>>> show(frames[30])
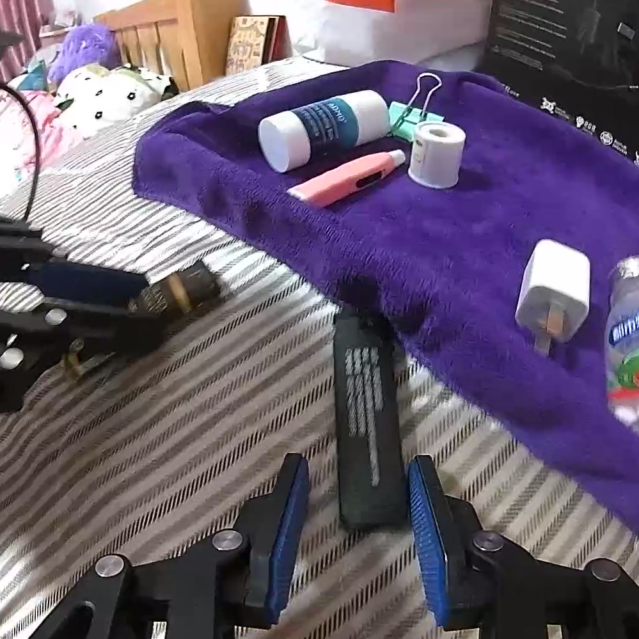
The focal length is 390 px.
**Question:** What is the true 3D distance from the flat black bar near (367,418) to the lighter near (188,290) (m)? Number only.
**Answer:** 0.093

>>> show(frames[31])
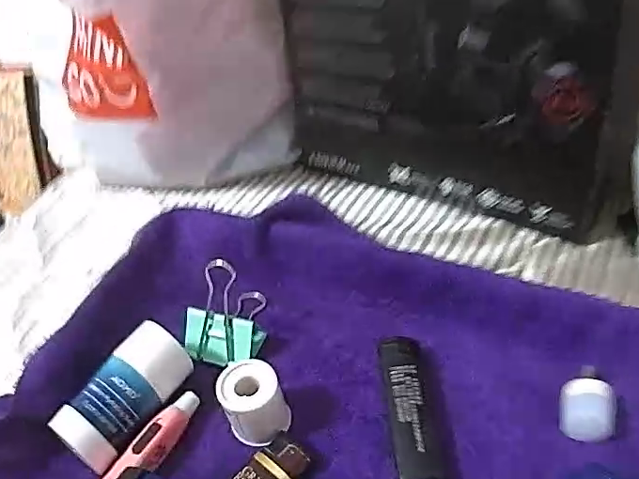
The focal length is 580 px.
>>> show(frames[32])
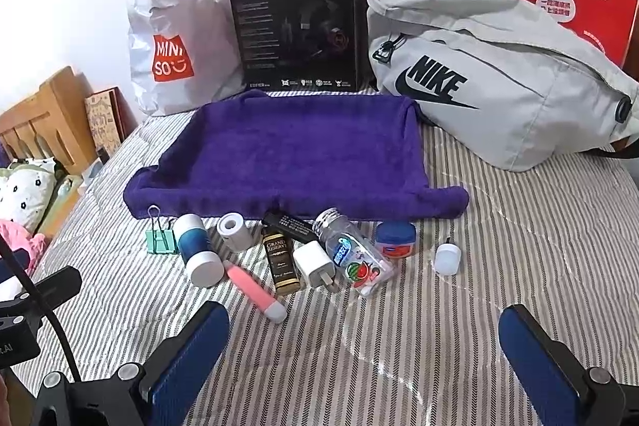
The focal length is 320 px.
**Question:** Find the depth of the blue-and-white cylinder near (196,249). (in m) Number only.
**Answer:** 0.266

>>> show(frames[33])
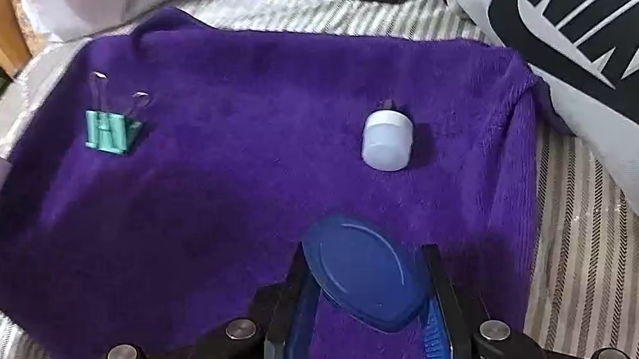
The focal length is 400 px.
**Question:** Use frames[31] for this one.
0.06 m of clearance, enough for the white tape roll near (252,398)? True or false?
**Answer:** True

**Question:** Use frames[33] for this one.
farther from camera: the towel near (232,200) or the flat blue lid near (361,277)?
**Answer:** towel

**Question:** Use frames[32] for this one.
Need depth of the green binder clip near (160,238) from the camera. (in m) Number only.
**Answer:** 0.298

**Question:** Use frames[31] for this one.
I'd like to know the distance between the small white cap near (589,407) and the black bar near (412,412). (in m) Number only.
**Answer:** 0.080

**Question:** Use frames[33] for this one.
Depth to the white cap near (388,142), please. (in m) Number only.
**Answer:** 0.182

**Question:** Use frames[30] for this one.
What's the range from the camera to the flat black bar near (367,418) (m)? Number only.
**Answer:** 0.127

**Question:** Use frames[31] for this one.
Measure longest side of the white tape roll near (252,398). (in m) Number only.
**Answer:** 0.039

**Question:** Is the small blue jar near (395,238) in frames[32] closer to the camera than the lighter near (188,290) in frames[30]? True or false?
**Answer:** False

